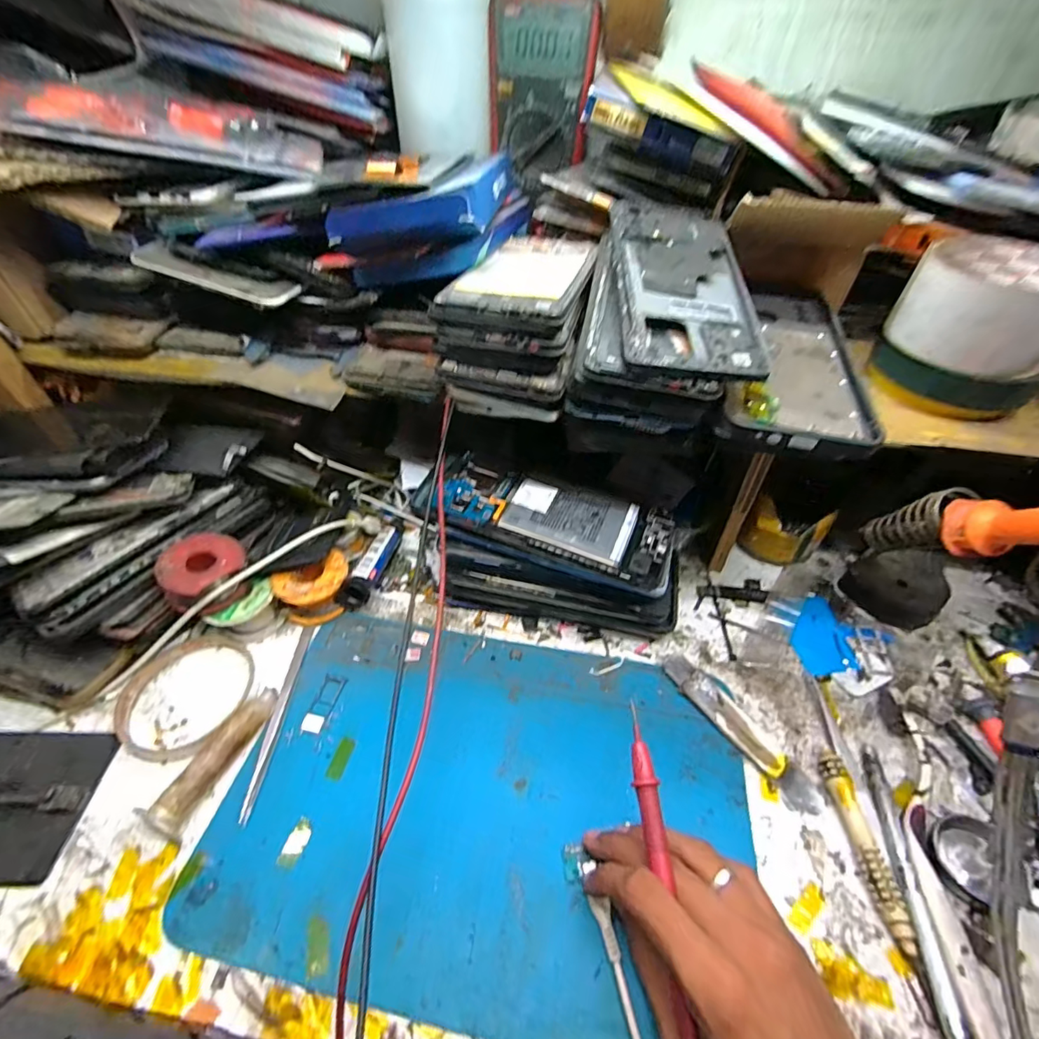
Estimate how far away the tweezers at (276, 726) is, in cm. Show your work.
Opposite edges: (306, 627), (241, 827)
True span parallel to the image plane: about 13.7 cm
Span in the image = sqrt((306 - 241)^2 + (827 - 627)^2) = 210 px
Focal length: about 500 px
Depth = focal length * true span / span in the image = 500 * 13.7 / 210 = 32.6 cm
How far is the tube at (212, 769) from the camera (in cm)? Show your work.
Opposite edges: (267, 689), (159, 834)
True span parallel to the image plane: about 10.9 cm
Span in the image = sqrt((267 - 159)^2 + (834 - 689)^2) = 181 px
Depth = focal length * true span / span in the image = 500 * 10.9 / 181 = 30.1 cm
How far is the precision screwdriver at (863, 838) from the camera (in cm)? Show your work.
Opposite edges: (808, 681), (909, 961)
True span parallel to the image plane: about 17.3 cm
Span in the image = sqrt((909 - 808)^2 + (961 - 681)^2) = 298 px
Depth = focal length * true span / span in the image = 500 * 17.3 / 298 = 29.0 cm
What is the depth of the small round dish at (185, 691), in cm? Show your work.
Opposite edges: (237, 640), (128, 753)
True span parallel to the image plane: about 10.6 cm
Span in the image = sqrt((237 - 128)^2 + (753 - 640)^2) = 157 px
Depth = focal length * true span / span in the image = 500 * 10.6 / 157 = 33.8 cm
